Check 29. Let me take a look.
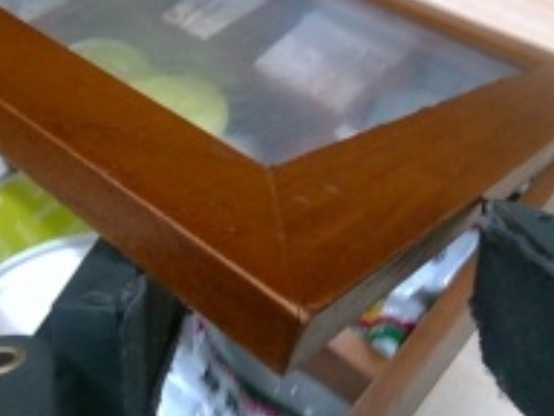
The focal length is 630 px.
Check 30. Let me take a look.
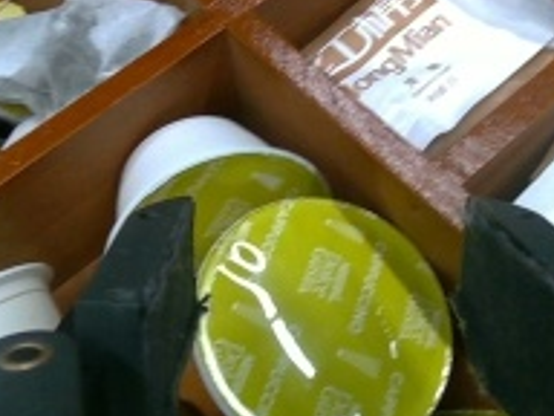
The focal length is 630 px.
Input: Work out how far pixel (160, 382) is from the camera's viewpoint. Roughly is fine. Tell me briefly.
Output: Around 7 cm.
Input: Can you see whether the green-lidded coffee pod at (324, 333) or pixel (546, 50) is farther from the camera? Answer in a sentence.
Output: I'd go with pixel (546, 50).
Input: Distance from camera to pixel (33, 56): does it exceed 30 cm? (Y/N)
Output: N.
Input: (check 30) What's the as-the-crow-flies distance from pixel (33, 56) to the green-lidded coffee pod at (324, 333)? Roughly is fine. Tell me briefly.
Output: About 9 cm apart.
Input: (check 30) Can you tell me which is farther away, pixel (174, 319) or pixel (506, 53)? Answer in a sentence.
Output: It would be pixel (506, 53).
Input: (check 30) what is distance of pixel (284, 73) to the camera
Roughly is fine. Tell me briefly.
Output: 14 cm or so.
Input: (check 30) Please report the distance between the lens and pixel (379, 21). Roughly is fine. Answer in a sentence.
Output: I'd say 16 cm.
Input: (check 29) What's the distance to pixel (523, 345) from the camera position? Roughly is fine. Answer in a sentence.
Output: Its depth is about 8 cm.
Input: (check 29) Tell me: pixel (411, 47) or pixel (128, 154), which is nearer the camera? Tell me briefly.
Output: Looks like pixel (128, 154).
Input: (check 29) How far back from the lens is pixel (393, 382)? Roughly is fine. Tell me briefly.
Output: 14 cm.
